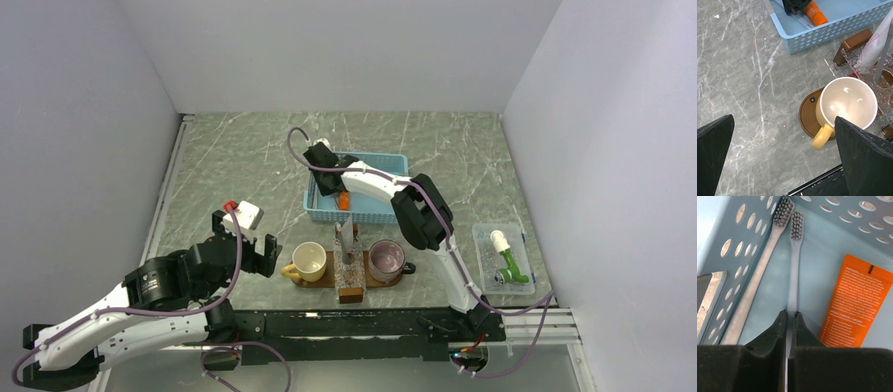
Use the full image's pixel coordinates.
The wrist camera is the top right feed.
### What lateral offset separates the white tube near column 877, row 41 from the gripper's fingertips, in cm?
right: 13.2 centimeters

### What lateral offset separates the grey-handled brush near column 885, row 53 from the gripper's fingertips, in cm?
right: 14.1 centimeters

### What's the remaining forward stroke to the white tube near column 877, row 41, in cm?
15.0 centimeters

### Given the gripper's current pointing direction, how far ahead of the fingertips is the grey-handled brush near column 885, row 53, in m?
0.130 meters

